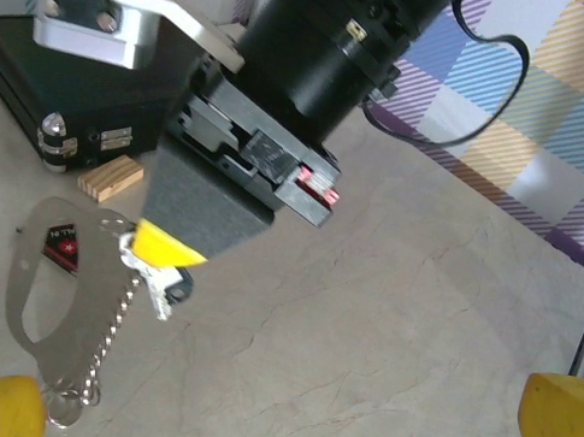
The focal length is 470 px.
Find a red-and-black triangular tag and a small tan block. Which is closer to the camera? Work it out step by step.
Red-and-black triangular tag: at (63, 244), depth ≈ 40.1 cm
Small tan block: at (111, 176), depth ≈ 46.6 cm
Compare the depths: 40.1 < 46.6
Closer: red-and-black triangular tag
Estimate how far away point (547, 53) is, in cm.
63.9
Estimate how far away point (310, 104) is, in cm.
18.3
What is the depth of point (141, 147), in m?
0.50
